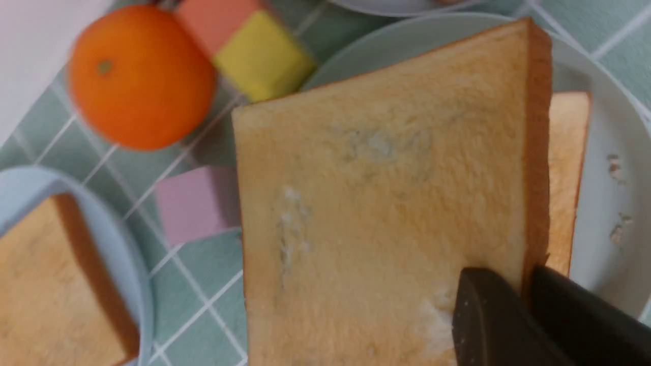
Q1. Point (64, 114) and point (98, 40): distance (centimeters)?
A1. 11.2 cm

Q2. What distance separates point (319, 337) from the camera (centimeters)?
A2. 15.8 cm

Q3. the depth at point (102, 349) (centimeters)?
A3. 26.8 cm

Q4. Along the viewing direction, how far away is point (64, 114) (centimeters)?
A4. 32.0 cm

